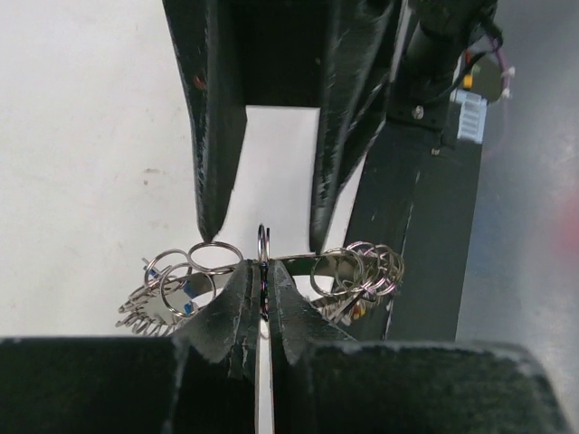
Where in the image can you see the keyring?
(263,244)

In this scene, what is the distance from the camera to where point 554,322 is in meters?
0.40

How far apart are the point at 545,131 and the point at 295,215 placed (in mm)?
331

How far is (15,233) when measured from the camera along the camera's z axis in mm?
406

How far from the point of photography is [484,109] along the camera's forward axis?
503mm

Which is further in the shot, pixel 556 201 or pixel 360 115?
pixel 556 201

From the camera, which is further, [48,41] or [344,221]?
[48,41]

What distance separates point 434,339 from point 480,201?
0.17 m

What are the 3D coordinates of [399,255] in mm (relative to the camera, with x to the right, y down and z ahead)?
(115, 40, 418)

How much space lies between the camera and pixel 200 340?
7.4cm

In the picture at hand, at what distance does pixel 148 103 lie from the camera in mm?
478

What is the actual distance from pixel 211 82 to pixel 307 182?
32.4 centimetres

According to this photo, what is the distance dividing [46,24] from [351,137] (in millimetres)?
561

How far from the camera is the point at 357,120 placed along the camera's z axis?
0.16 m

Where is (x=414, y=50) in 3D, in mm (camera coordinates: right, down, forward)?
(150, -201, 481)

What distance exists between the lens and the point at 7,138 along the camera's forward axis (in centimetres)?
45.0

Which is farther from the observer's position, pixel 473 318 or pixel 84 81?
pixel 84 81

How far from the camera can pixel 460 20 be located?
16.15 inches
